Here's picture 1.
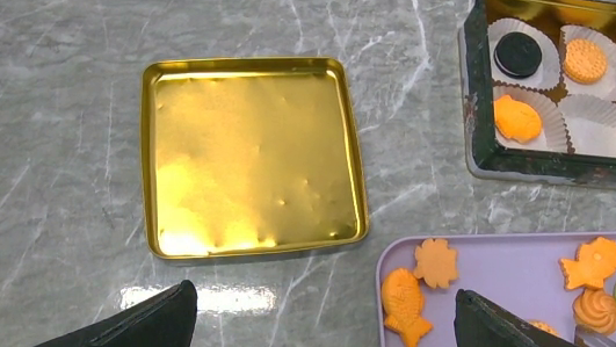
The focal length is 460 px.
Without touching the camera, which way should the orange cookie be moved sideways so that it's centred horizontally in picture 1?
left
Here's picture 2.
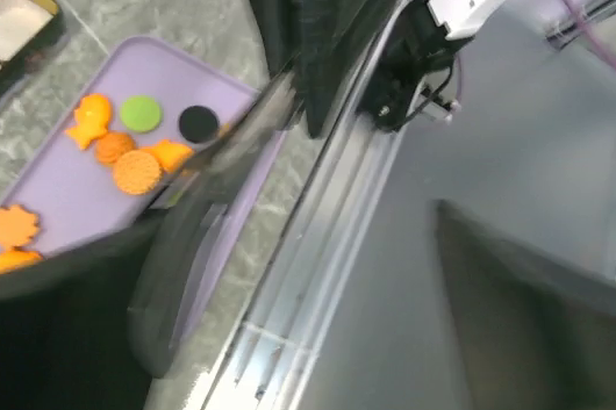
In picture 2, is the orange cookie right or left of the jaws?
left
